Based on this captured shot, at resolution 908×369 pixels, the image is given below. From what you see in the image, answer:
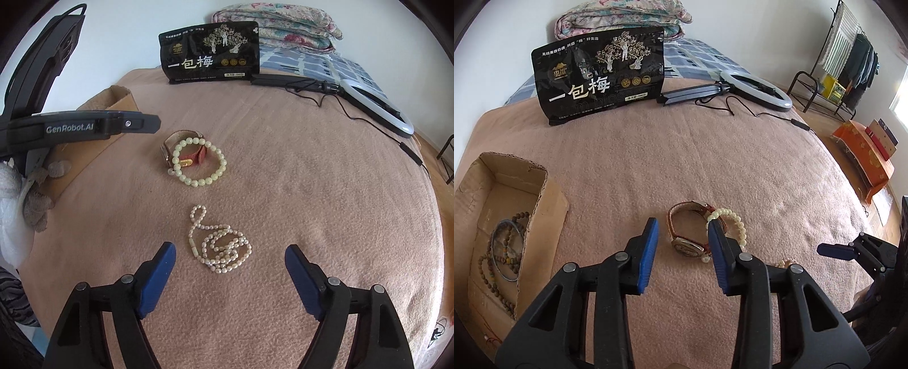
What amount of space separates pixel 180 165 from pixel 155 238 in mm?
82

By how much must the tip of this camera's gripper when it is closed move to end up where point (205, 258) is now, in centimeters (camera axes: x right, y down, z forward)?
(-2.1, 1.6, 1.4)

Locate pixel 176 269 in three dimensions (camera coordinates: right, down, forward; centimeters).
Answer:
(-4.6, 6.4, 14.0)

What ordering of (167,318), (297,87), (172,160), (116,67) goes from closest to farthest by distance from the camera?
1. (167,318)
2. (172,160)
3. (297,87)
4. (116,67)

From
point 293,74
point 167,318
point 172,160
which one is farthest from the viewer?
point 293,74

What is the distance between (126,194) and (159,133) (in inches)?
4.47

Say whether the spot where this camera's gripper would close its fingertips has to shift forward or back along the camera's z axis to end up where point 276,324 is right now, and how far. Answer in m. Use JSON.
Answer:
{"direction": "back", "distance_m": 0.019}

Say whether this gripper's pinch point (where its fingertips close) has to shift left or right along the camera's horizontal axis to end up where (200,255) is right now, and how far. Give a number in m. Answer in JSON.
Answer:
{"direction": "left", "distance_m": 0.026}

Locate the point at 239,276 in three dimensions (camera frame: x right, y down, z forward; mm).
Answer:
(9, 66, 135)

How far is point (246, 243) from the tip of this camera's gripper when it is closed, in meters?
0.023

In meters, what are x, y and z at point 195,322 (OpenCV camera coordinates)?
(-0.026, 0.103, 0.114)

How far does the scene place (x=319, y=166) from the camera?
0.191 meters

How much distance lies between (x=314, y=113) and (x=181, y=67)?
1.045ft

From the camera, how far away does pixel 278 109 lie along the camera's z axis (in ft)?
0.862

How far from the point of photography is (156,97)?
0.327m

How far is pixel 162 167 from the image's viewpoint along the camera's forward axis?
0.204 metres

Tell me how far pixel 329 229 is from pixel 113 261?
21.9cm

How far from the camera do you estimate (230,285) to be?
0.131 m

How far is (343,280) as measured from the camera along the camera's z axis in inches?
4.77

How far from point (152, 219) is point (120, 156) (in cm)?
13.4

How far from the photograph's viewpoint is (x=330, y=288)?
0.064 metres

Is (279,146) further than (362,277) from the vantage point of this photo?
Yes

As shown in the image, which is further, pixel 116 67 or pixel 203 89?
pixel 116 67

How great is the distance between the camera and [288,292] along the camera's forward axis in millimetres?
124

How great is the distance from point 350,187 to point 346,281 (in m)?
0.110

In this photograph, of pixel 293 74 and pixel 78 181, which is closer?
pixel 78 181

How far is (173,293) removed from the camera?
12.9 cm
